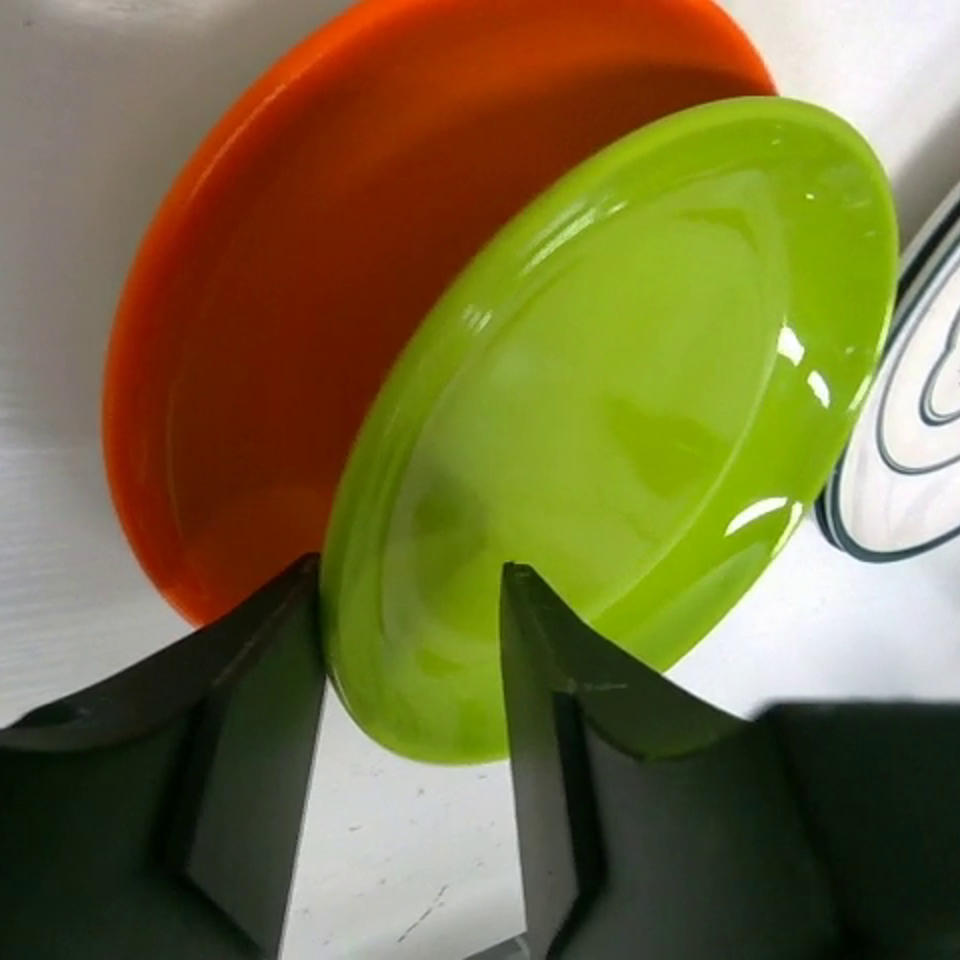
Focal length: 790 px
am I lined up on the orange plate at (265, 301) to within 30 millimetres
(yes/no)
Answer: no
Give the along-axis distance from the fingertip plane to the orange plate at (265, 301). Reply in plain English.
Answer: Counting only the direction the gripper points, the orange plate at (265, 301) is ahead of the jaw tips by 27 millimetres.
